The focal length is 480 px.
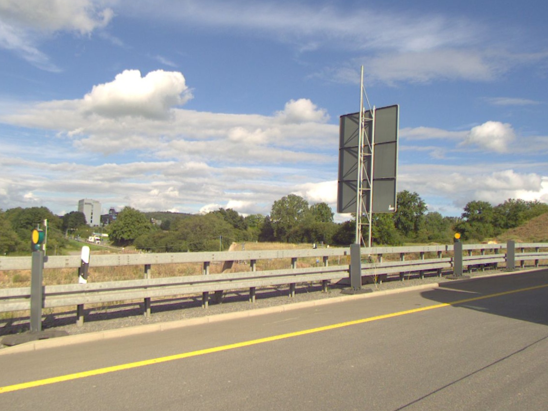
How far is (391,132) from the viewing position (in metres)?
14.6

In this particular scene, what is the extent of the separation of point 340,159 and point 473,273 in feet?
22.0

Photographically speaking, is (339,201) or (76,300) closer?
(76,300)

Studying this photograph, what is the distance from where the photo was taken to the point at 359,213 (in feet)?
47.4

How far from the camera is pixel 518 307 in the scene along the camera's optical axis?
10436mm

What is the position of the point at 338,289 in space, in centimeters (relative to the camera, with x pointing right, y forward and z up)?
(161, 1242, -205)

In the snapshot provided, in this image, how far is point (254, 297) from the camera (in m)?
10.3

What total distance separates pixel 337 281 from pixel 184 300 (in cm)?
555

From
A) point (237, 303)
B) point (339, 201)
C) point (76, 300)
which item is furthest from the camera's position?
point (339, 201)

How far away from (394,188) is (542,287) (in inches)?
194

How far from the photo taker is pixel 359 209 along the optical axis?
47.6ft

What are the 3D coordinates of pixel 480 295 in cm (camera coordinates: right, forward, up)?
(498, 1236, -213)

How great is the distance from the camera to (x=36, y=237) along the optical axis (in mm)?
6299

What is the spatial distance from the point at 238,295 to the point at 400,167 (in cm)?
639

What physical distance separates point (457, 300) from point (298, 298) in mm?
3642

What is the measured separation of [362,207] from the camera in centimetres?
1487

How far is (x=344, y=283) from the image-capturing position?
13744 millimetres

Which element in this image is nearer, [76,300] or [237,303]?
[76,300]

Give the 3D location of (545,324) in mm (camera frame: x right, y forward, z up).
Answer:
(4498, 8582, -1924)

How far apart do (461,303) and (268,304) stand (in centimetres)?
431

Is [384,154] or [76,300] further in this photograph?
[384,154]

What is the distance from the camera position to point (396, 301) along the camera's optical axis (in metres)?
11.1

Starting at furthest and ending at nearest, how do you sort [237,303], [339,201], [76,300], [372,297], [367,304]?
[339,201], [372,297], [367,304], [237,303], [76,300]
